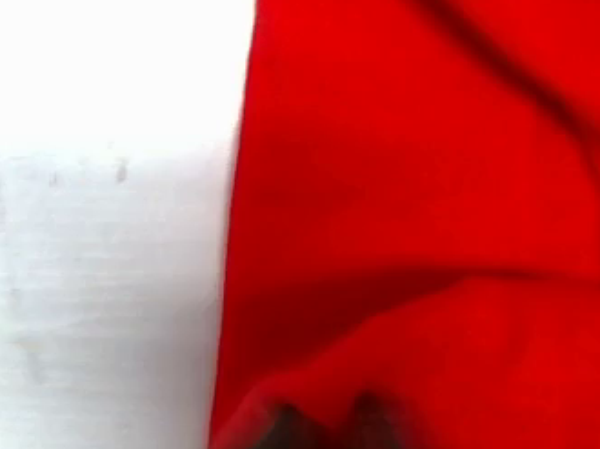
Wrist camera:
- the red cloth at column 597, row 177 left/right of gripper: right
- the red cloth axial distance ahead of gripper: 9 cm
